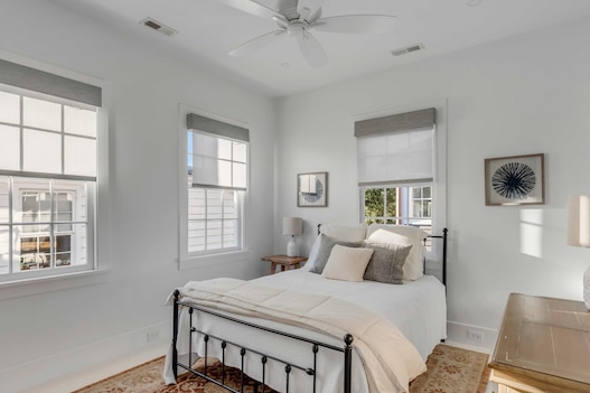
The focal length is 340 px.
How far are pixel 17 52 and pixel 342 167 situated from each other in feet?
10.7

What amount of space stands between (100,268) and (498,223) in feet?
12.0

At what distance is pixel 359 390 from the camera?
1.73 metres

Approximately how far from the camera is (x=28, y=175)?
252cm

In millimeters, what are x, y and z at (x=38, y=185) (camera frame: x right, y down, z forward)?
(-2009, -86, 2623)

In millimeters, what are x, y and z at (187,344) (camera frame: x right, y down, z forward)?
(-848, 1165, 2633)

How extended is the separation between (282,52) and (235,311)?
102 inches

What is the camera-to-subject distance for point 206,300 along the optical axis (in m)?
2.43

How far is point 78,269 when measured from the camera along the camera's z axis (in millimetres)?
2818

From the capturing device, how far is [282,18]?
2259 mm

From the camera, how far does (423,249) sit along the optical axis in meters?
3.47

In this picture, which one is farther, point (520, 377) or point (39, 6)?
point (39, 6)

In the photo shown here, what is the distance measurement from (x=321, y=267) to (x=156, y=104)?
7.67 feet

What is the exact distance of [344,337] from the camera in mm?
1752

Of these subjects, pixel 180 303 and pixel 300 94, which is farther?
pixel 300 94

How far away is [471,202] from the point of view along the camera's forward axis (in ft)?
11.3

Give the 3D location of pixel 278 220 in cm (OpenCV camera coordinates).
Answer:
(-25, 34, 489)

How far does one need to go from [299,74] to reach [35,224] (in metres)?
3.07

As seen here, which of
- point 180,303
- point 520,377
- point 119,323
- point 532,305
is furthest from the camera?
point 119,323

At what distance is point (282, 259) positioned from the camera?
4.30m

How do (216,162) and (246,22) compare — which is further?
(216,162)

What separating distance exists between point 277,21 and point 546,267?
3023mm

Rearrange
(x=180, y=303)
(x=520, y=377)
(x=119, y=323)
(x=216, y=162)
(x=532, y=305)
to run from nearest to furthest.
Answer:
(x=520, y=377) < (x=532, y=305) < (x=180, y=303) < (x=119, y=323) < (x=216, y=162)
